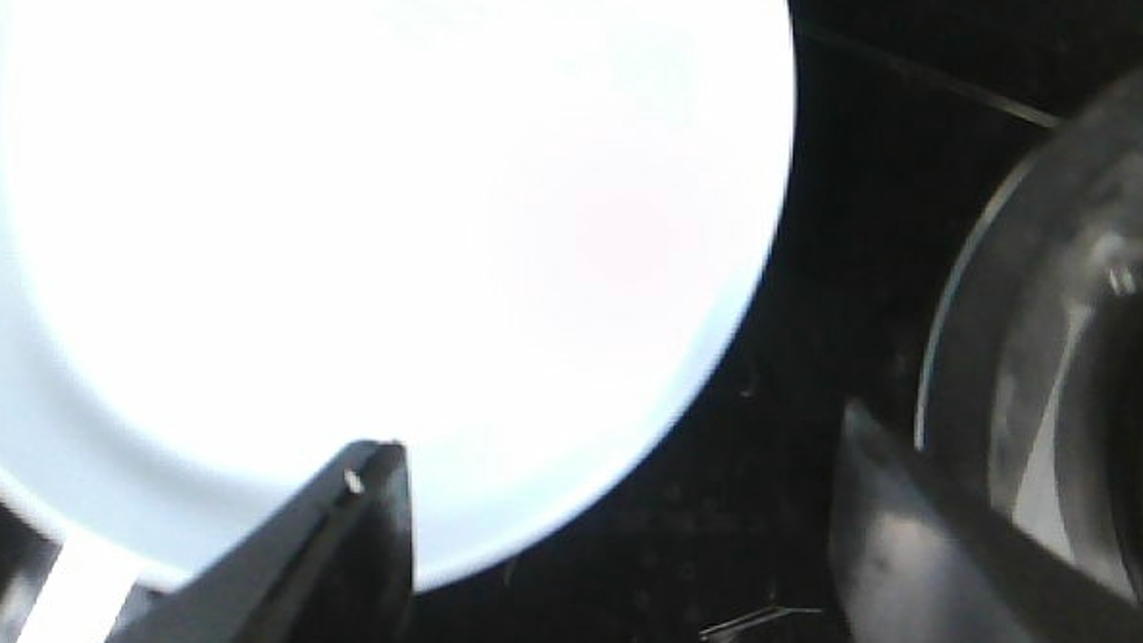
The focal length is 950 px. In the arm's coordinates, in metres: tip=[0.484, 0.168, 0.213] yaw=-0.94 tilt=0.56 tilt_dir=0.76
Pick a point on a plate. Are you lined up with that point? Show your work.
Plate: at (356, 151)
Going straight down, the gripper lands at: (652, 474)
Offset right in the image ≈ -0.061 m
Offset up in the image ≈ 0.068 m
Image right, in the arm's axes = (cos(yaw), sin(yaw)) = (cos(-0.94), sin(-0.94)) = (0.590, -0.808)
Image up, in the arm's axes = (-sin(yaw), cos(yaw)) = (0.808, 0.590)
Move = offset right × image right + offset up × image up = -0.061 × (0.590, -0.808) + 0.068 × (0.808, 0.590) = (0.019, 0.089) m
New position = tip + move = (0.484, 0.168) + (0.019, 0.089) = (0.503, 0.257) m
Length of the move = √(0.019² + 0.089²) = 0.091 m
Lined up (within 0.02 m)? 0.091 ≥ 0.02, so no
